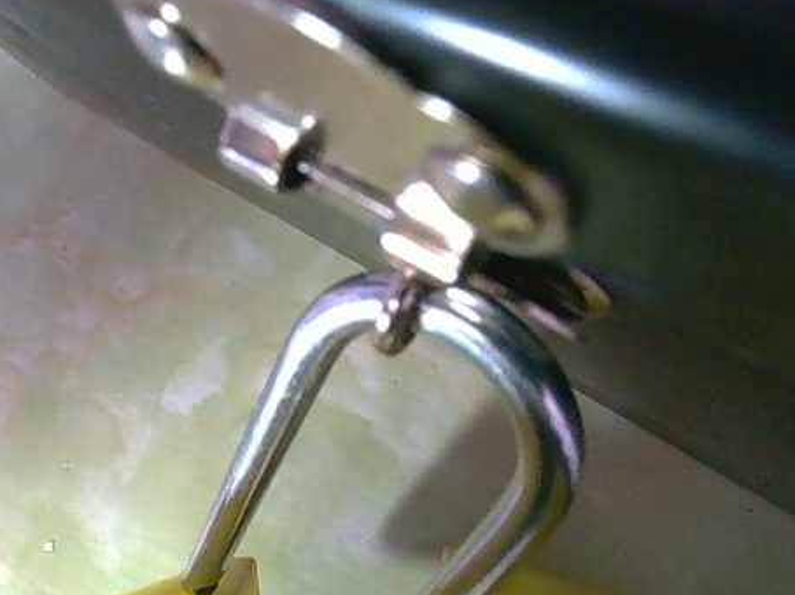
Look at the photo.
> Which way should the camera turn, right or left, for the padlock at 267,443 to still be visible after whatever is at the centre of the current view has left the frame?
Left.
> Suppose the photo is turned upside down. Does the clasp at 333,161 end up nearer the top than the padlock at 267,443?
No.
